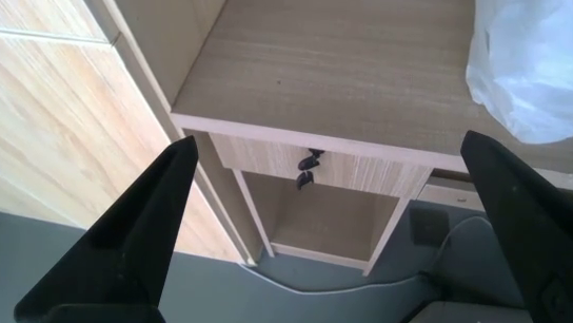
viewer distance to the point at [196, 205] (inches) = 25.6
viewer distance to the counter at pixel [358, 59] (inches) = 17.6
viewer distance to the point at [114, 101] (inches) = 15.6
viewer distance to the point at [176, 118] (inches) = 16.8
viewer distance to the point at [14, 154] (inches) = 23.5
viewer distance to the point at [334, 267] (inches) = 40.4
